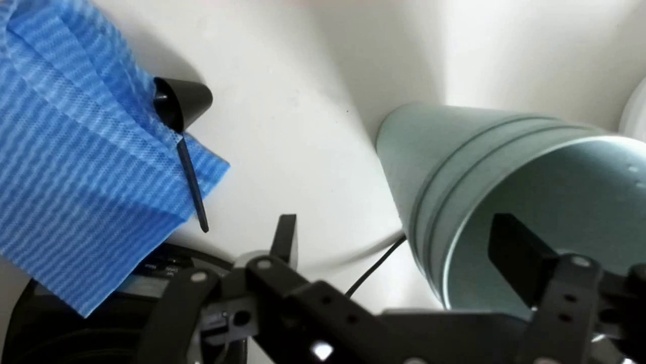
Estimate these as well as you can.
Question: Of the two, the surface at (492,150) and the surface at (24,261), which is closest to the camera?
Answer: The surface at (492,150) is nearer the lens.

Question: the depth at the surface at (150,201)?
Answer: Roughly 0.262m from the viewpoint.

Question: I want to know how far the surface at (30,108) is from the camera.
Answer: Somewhere near 0.225m.

Question: Tell me how far into the scene the surface at (564,74) sits, measured from the camera.
Answer: I'd say 0.268m.

Question: Taking depth into account, what's the distance between the surface at (79,331) and the surface at (30,108)?
Answer: It comes to 0.146m.

Question: How long would a straight line from the surface at (140,263) to the surface at (150,201) be?
Answer: About 0.044m, straight-line.

Question: In this picture, how far from the camera is the surface at (79,331)?
Answer: I'd estimate 0.246m.

Question: How far away from the viewer does the surface at (140,263) sit?
Answer: Looks like 0.261m.

